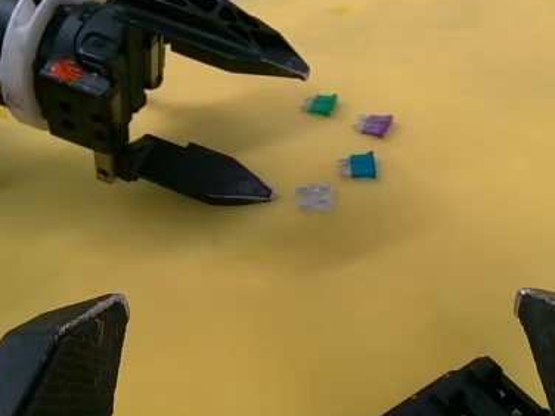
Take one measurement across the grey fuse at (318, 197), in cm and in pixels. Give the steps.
True size ≈ 1.8 cm
Edges: (297, 197), (334, 197)
Size in pixels = 334 - 297 = 37 px
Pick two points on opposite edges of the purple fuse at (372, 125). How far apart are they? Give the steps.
True size ≈ 2.0 cm
Edges: (355, 124), (390, 127)
Size in pixels = √((390 - 355)² + (127 - 124)²) = 35 px
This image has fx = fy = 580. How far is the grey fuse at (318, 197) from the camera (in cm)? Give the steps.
Distance from the camera = focal length × true size / size in pixels = 580 × 1.8 / 37 = 28.2 cm
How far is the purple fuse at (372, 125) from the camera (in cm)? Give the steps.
Distance from the camera = focal length × true size / size in pixels = 580 × 2.0 / 35 = 33.1 cm
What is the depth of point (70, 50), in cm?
23.8
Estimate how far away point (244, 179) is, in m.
0.288
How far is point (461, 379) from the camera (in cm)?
17.5
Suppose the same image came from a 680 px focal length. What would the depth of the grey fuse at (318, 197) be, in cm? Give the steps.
Distance from the camera = focal length × true size / size in pixels = 680 × 1.8 / 37 = 33.1 cm
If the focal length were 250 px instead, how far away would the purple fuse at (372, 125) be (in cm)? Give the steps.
Distance from the camera = focal length × true size / size in pixels = 250 × 2.0 / 35 = 14.3 cm
